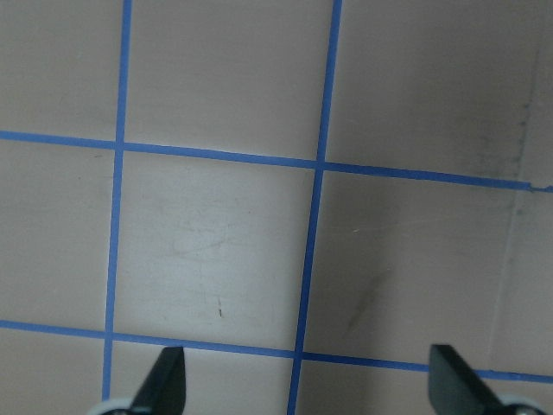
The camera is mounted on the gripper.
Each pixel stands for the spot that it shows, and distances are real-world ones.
Based on this photo, what's the distance between the spot at x=501, y=194 and the spot at x=458, y=117?
Answer: Approx. 0.106 m
Based on this photo, what's the distance between the spot at x=130, y=362 and the spot at x=355, y=78?
Answer: Approx. 0.451 m
Based on this photo, what's the distance between the spot at x=337, y=217 and the spot at x=501, y=211?
Answer: Approx. 0.197 m
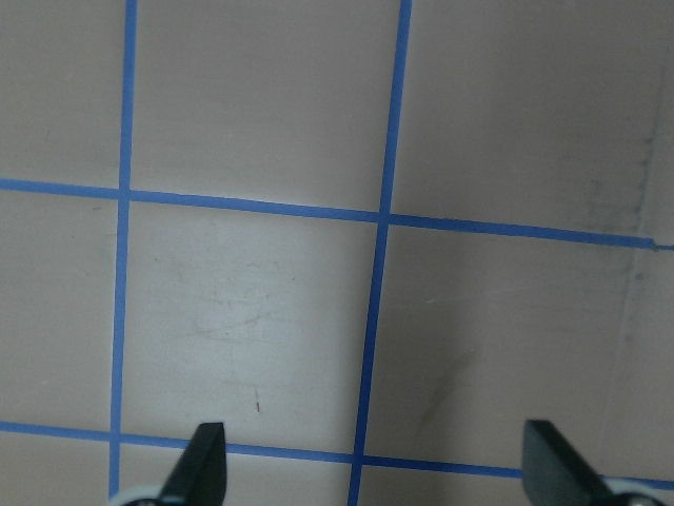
Based on this photo, what's the distance between the spot at x=638, y=469 and the spot at x=324, y=159?
Answer: Approx. 0.436 m
Based on this photo, what's the distance between the spot at x=603, y=221 and the spot at x=194, y=90?
Answer: Approx. 0.395 m
Based on this photo, what's the distance between the spot at x=540, y=281 and the spot at x=527, y=463?
Answer: Approx. 0.345 m
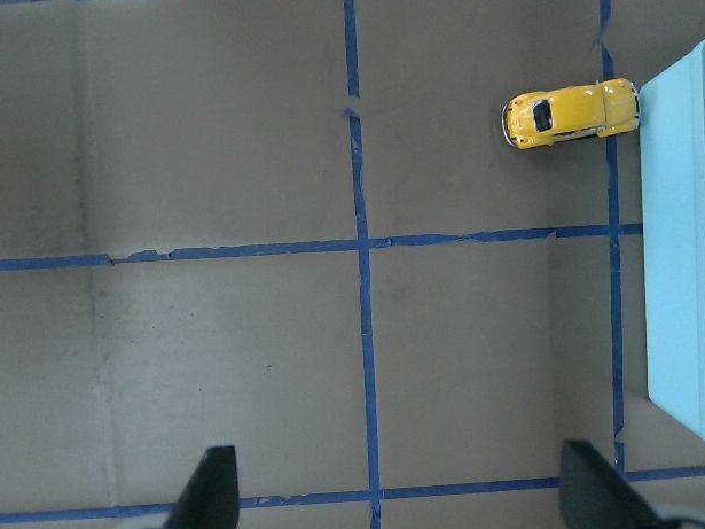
Based on this photo, what's the distance between the spot at x=564, y=272 and the spot at x=515, y=484?
Answer: Approx. 0.211 m
Based on this photo, what's the distance between the spot at x=351, y=38 and the spot at x=314, y=60?
Answer: Approx. 0.039 m
Based on this photo, what's the distance between the spot at x=319, y=60 and the spot at x=178, y=172?
Answer: Approx. 0.165 m
